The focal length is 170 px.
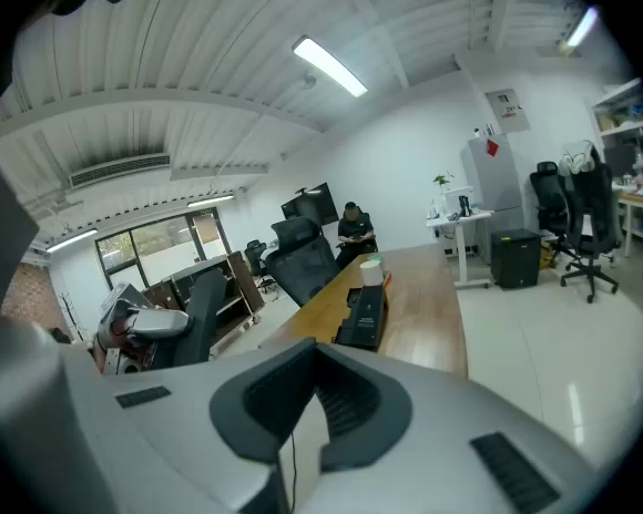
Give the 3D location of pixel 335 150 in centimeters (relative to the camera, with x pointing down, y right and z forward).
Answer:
(-183.8, 25.2, 258.9)

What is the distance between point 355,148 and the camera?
7.846ft

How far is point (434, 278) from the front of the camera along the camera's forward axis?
1.913 ft

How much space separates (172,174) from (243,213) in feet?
7.649

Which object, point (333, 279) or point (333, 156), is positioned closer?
point (333, 279)

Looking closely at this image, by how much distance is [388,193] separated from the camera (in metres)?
2.345

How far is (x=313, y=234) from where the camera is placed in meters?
0.977

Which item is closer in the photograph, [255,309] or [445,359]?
[445,359]

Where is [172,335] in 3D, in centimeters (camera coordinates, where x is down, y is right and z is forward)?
(7.9, -14.9, 12.3)

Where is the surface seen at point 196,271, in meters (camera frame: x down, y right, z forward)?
(0.171, -1.405, 1.610)

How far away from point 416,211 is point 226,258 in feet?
8.602

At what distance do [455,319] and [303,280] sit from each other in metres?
0.649

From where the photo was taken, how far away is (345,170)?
2.611 metres

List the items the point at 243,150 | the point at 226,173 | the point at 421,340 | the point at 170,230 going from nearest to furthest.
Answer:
the point at 421,340 < the point at 243,150 < the point at 226,173 < the point at 170,230

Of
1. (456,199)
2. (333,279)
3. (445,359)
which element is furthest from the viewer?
(456,199)

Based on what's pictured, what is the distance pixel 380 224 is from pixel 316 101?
6.910ft

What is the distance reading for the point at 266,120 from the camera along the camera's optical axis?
1981mm

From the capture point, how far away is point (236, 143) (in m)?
2.287

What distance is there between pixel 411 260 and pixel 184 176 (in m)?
3.612

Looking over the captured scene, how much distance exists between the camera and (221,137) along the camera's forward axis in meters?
1.980

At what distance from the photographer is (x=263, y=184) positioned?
3865 millimetres

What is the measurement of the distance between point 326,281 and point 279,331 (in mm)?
443

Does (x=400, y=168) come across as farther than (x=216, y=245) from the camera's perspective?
No
